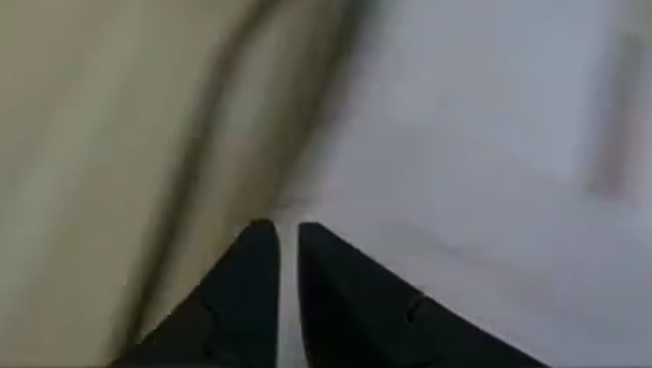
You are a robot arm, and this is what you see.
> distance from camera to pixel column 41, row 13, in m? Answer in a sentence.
It's 0.311 metres away.
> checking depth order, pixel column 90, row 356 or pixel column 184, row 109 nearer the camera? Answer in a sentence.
The closer one is pixel column 90, row 356.
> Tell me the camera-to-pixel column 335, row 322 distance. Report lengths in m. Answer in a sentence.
It's about 0.082 metres away.
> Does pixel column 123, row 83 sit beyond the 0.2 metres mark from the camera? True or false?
true
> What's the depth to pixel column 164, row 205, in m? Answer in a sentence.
The camera is 0.316 metres from pixel column 164, row 205.
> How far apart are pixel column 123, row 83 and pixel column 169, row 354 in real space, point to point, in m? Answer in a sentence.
I'd say 0.290 metres.
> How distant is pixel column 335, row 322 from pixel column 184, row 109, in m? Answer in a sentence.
They're about 0.273 metres apart.
